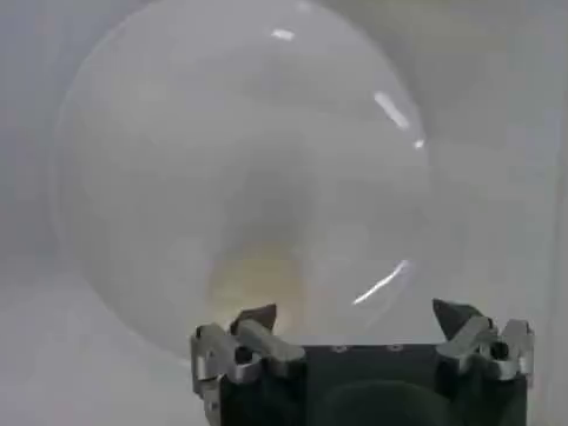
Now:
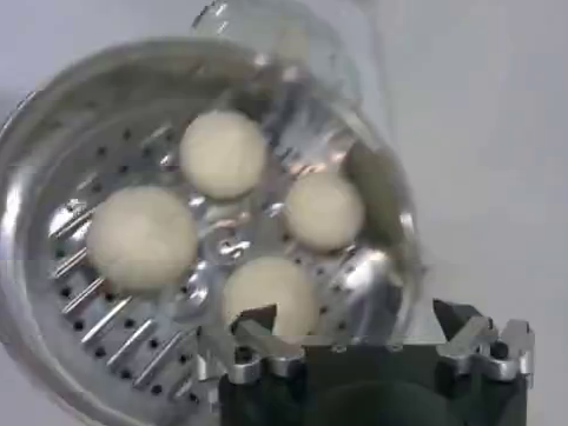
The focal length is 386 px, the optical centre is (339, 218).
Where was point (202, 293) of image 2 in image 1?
out of view
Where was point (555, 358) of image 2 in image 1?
out of view
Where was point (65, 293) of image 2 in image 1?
out of view
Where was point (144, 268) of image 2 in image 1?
out of view
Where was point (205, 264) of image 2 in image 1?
out of view
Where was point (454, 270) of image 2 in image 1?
out of view
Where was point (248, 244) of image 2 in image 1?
out of view
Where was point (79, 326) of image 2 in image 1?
out of view
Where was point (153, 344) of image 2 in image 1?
out of view
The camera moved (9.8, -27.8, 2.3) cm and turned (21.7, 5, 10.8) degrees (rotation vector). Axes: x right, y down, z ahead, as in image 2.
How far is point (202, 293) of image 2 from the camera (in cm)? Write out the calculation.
Match in image 1: out of view, so can't triangulate
Depth ≈ 29.9 cm
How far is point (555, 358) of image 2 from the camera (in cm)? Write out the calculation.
Match in image 1: out of view, so can't triangulate
Depth ≈ 39.6 cm
